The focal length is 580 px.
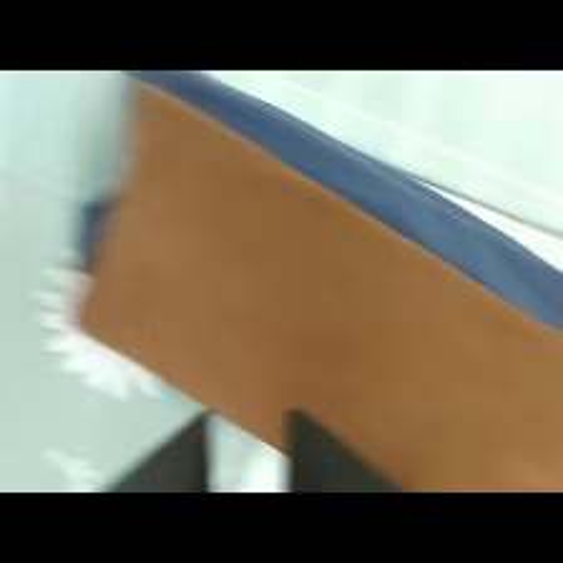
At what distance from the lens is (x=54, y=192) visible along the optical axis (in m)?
0.460

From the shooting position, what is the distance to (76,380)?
49.4 centimetres

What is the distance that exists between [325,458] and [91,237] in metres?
0.358

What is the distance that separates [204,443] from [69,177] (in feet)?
1.132

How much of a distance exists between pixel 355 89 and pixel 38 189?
25.5cm

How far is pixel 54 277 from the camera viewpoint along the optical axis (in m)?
0.476

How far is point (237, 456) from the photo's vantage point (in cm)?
48.0

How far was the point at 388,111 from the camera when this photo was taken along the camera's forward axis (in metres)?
0.394

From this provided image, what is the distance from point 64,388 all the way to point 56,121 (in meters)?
0.219

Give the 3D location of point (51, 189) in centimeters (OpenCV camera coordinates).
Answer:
(-15.4, -9.8, 46.0)

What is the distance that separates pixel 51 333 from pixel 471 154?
1.158ft

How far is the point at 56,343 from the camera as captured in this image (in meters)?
0.487

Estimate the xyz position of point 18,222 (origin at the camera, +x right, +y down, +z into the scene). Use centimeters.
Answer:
(-18.3, -7.4, 46.9)

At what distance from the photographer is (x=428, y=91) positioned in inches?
15.34

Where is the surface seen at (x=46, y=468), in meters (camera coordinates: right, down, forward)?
(-0.175, 0.138, 0.511)

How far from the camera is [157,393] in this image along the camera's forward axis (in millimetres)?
484

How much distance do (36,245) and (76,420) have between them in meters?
0.154

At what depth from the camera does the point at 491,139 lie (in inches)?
15.28
